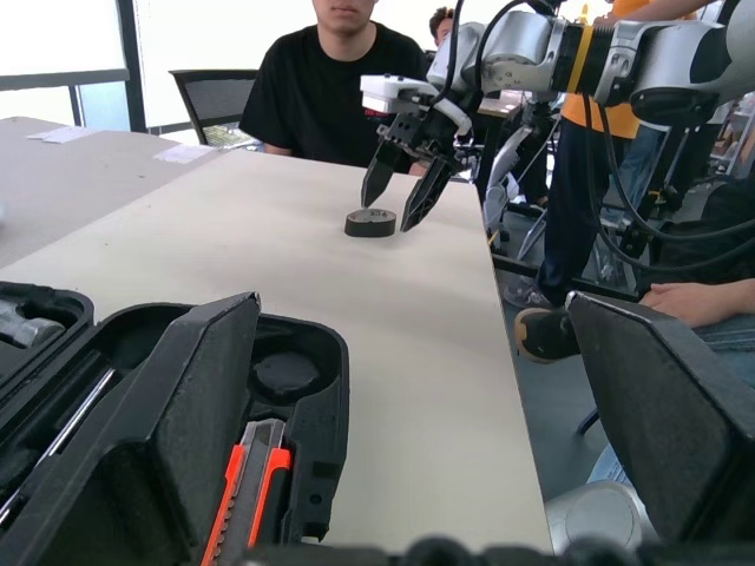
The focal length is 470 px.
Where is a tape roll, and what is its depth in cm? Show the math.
Pixel: (369, 223)
Edges: (345, 222), (395, 222)
Apparent span = 395 − 345 = 50 px
True span ≈ 5.3 cm
Distance = focal length × true span / apparent span = 470 × 5.3 / 50 = 49.8 cm
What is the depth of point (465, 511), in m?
0.216
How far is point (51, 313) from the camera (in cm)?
27.9
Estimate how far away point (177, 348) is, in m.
0.071
